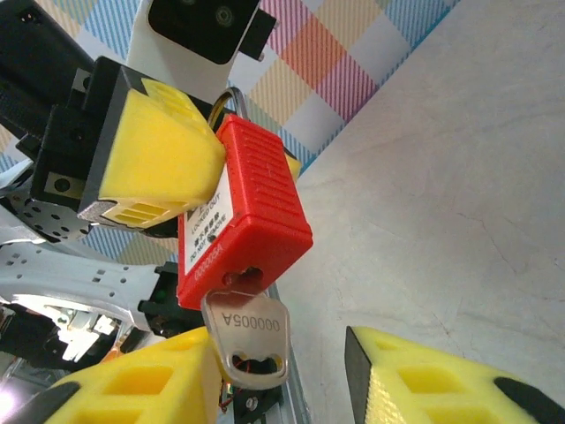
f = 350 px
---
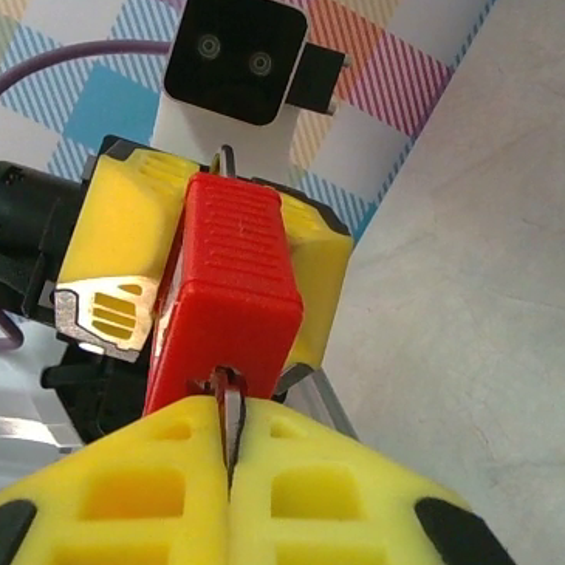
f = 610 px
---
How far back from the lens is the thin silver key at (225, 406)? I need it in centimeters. 8.6
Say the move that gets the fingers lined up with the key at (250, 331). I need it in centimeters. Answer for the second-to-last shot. 0.8 left and 1.2 up
